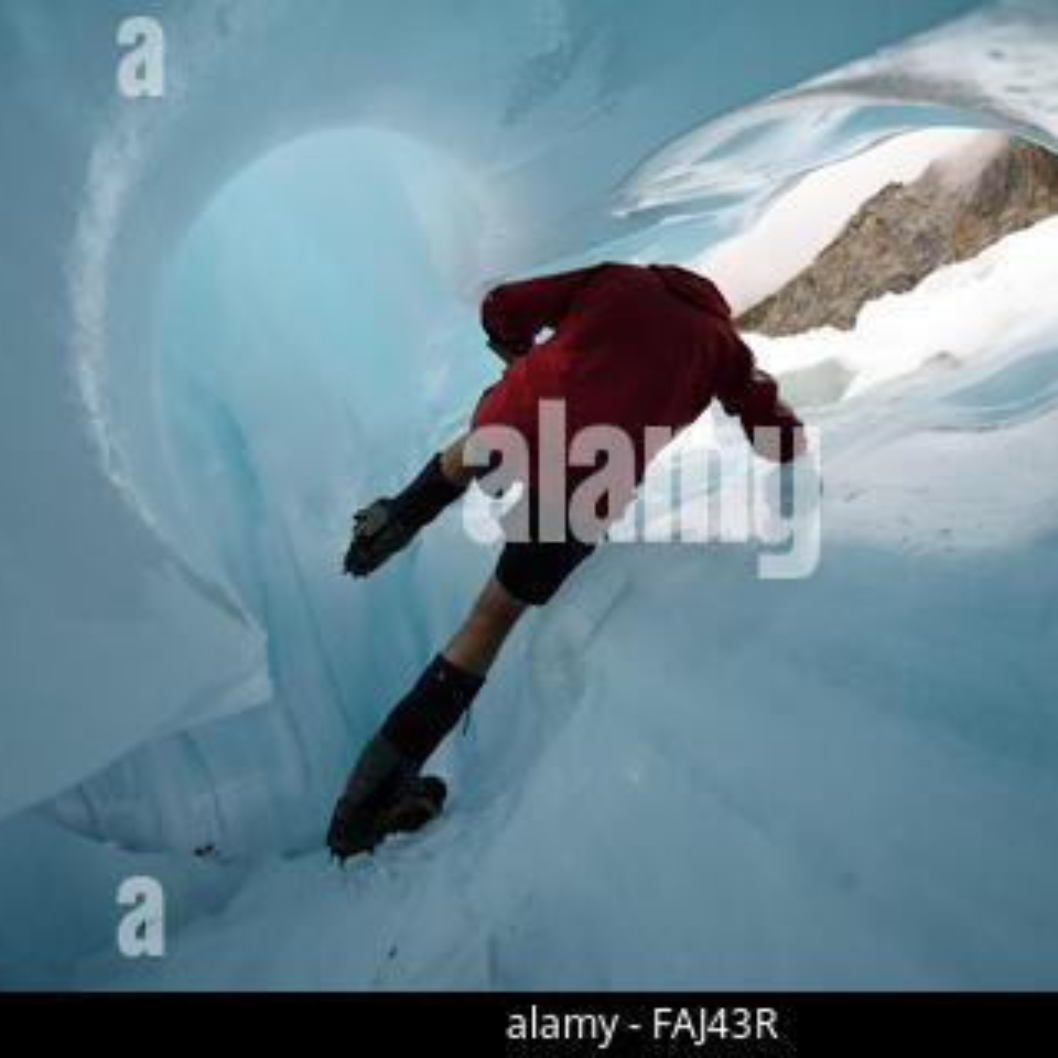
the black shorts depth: 1.76 metres
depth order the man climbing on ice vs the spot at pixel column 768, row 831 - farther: The man climbing on ice
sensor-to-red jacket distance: 1.67 metres
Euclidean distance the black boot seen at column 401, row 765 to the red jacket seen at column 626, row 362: 0.95 metres
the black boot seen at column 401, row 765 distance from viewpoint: 1.75 metres
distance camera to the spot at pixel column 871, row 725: 1.60 metres
